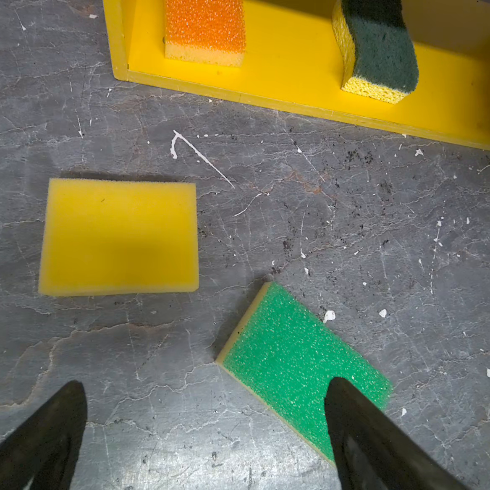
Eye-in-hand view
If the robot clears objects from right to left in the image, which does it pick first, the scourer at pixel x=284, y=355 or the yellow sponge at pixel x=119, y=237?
The scourer
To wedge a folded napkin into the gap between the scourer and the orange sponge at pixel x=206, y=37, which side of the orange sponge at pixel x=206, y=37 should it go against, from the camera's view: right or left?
Right
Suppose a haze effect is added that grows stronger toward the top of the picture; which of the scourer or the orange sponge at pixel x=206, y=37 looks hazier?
The orange sponge
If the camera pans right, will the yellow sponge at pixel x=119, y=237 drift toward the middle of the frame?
No
